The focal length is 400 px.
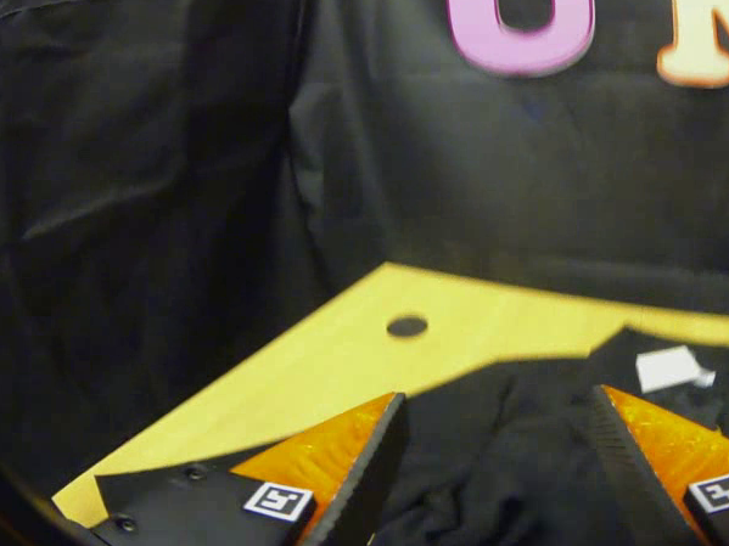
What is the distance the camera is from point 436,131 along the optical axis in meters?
0.68

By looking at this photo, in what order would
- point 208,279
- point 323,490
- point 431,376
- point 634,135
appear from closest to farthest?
point 323,490
point 431,376
point 634,135
point 208,279

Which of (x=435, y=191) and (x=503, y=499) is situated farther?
(x=435, y=191)

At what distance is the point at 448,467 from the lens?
0.27 metres

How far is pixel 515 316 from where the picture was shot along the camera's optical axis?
0.46 metres

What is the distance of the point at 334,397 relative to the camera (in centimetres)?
38.5

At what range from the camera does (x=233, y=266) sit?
79.1 cm

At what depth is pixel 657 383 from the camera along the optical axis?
28.9 centimetres

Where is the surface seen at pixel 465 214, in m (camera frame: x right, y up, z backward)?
(0.188, 0.127, -0.728)

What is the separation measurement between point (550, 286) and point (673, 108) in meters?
0.43

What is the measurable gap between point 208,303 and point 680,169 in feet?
2.90

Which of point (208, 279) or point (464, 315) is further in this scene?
point (208, 279)

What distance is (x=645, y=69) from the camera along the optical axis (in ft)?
1.35

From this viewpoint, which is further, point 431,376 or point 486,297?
point 486,297

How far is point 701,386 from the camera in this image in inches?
10.38

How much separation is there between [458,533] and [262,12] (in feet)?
3.09

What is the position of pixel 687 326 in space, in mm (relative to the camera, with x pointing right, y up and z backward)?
(374, -77, -356)

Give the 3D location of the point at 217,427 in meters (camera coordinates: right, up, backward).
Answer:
(-0.165, -0.174, -0.365)

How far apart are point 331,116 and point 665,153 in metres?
0.64

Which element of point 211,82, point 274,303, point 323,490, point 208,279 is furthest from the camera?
point 274,303

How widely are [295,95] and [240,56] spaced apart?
0.17 metres

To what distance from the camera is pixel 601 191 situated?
54.8cm

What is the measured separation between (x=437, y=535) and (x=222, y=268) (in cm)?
68.5
